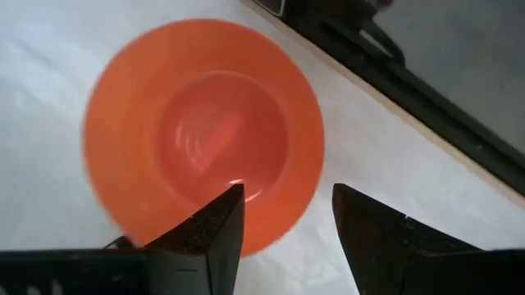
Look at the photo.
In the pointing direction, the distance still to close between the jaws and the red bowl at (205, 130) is 9.0 cm.
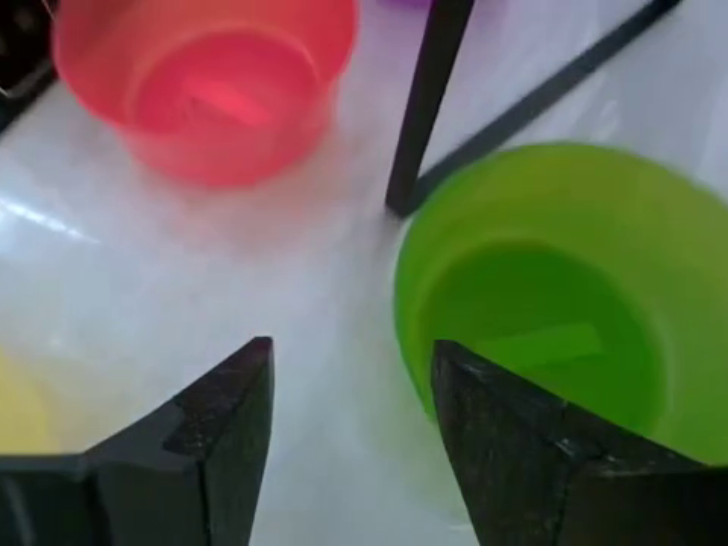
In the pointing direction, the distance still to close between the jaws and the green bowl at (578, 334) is 6.4 cm.
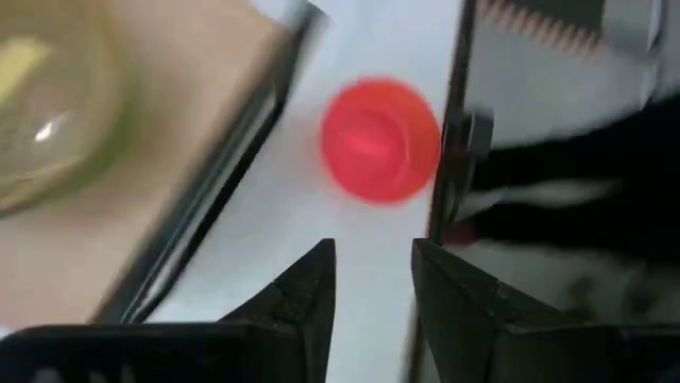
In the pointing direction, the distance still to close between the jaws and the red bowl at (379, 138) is 29.0 cm.
